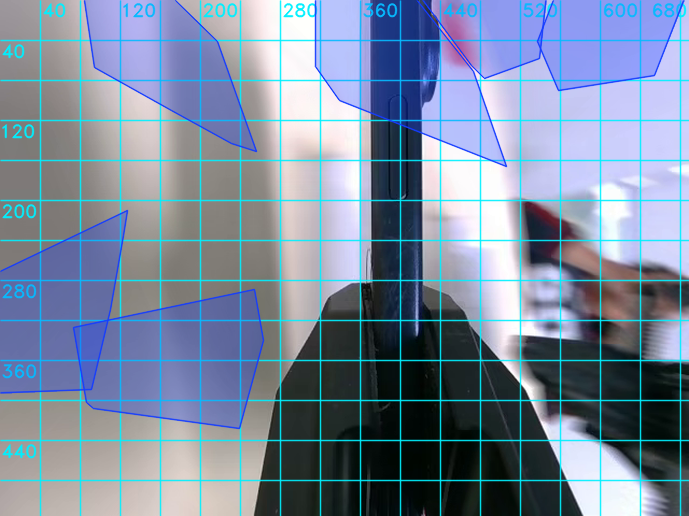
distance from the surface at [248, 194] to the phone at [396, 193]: 126 mm
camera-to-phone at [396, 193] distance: 75 mm
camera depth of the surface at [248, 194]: 189 mm
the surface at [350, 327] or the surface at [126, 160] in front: the surface at [350, 327]
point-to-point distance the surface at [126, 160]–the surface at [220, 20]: 93 mm
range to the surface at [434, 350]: 68 mm
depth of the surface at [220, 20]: 192 mm
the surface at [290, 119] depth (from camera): 225 mm
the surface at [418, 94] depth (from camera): 78 mm
